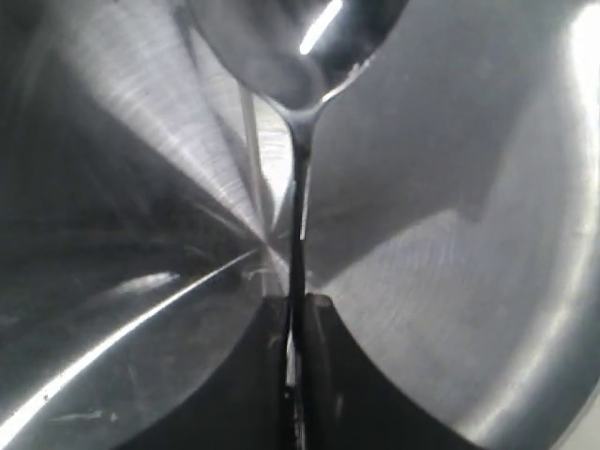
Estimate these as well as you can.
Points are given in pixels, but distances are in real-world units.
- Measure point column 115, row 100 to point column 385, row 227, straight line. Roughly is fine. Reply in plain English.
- About 9 cm.
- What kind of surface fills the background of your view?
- The background is a shiny, silvery-grey metal surface that looks rounded, like the inside of a bowl or pan.
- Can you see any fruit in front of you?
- No, there is no fruit in view.
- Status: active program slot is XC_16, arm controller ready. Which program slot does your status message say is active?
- The active program slot is XC_16.
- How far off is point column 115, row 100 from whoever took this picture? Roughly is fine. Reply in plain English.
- Approximately 12 cm.
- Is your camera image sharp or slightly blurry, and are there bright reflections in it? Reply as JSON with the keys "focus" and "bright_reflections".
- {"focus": "slightly blurry", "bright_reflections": true}
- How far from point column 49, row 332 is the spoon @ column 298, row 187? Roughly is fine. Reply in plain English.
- The distance is about 8 cm.
